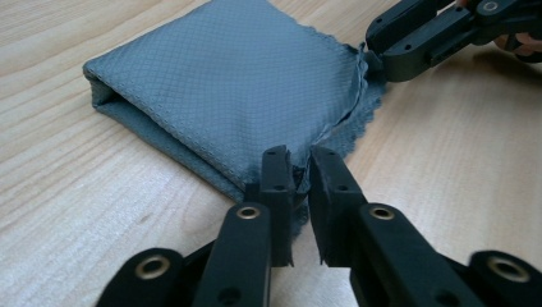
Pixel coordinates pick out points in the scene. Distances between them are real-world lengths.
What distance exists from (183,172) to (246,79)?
0.186 ft

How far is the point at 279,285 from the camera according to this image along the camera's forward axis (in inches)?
3.98

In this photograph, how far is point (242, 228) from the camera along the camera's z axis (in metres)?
0.064

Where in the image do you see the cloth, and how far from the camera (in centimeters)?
(237, 82), 13.4 centimeters

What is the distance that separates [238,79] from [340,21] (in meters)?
0.116

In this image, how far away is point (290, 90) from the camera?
14.4 cm

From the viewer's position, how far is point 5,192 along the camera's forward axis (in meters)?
0.100

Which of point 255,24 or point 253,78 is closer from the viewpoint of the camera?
point 253,78

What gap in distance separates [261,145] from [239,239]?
0.185ft

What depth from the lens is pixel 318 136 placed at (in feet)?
0.415

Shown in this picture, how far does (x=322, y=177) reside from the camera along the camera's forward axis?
0.083m

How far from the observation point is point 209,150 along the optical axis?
3.85 inches

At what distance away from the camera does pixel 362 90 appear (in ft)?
0.480

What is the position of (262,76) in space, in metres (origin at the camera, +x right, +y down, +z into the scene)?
(-0.004, -0.040, 0.144)

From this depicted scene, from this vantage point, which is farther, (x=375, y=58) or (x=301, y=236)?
(x=375, y=58)

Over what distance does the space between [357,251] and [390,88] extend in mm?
136

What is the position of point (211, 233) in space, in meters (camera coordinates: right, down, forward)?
(-0.023, 0.031, 0.107)

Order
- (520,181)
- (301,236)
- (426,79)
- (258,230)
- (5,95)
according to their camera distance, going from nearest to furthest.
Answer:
(258,230), (301,236), (5,95), (520,181), (426,79)
